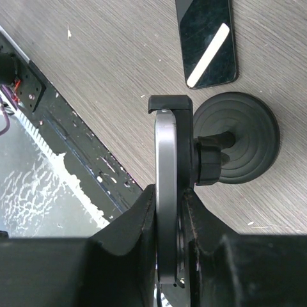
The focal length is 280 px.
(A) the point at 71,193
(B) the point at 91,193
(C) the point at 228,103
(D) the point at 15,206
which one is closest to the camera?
(C) the point at 228,103

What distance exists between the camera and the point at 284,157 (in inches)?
12.20

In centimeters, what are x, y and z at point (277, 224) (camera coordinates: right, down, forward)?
(15.2, 8.7, 32.5)

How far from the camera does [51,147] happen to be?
56.2 centimetres

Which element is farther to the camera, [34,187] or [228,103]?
[34,187]

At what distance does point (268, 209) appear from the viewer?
0.330 m

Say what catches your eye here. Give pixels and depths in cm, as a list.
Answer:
- stand [236,137]: 32.7 cm

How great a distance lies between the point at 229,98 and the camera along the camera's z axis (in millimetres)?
324

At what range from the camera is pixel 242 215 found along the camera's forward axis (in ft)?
1.150

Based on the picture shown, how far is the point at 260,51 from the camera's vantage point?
30.9cm

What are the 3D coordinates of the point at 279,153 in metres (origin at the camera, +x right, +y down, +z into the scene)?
(0.147, 0.000, 0.313)

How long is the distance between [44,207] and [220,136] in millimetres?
446

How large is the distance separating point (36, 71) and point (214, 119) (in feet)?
1.279

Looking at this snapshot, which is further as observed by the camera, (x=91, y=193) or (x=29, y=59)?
(x=29, y=59)

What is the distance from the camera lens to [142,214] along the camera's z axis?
0.329ft

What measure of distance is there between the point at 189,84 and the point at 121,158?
171 mm

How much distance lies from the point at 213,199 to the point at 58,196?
339 mm

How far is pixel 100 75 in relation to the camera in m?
0.462
